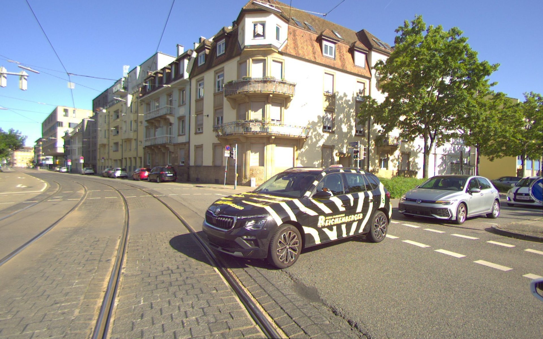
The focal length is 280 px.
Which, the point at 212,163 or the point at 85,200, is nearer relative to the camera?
the point at 85,200

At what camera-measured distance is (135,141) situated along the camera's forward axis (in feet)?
141

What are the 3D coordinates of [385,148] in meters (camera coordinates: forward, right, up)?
(31.19, 12.57, 2.51)

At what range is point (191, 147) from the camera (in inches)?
1197

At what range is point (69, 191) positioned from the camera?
49.0ft

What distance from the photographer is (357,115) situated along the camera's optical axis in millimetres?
24294

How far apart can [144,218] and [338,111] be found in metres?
23.4

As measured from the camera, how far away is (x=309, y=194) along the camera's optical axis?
15.1ft

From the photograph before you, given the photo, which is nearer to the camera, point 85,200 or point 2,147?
point 85,200

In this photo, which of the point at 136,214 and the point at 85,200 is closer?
the point at 136,214

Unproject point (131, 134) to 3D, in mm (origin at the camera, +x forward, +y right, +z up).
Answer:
(44451, -22607, 5667)

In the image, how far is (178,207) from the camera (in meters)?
9.72

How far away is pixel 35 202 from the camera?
10399 millimetres

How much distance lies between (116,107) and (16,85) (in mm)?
41394

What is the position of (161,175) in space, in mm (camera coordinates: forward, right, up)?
(28113, -11330, -336)

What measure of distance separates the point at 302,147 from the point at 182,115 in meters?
15.1

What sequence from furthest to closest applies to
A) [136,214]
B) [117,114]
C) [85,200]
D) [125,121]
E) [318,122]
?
[117,114], [125,121], [318,122], [85,200], [136,214]

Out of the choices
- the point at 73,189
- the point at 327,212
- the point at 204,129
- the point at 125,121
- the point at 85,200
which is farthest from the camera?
the point at 125,121

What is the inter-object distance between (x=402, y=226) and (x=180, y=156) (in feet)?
96.8

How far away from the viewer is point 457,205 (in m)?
8.26

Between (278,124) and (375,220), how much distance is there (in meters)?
18.7

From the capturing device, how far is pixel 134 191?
1495 cm

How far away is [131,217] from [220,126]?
18445mm
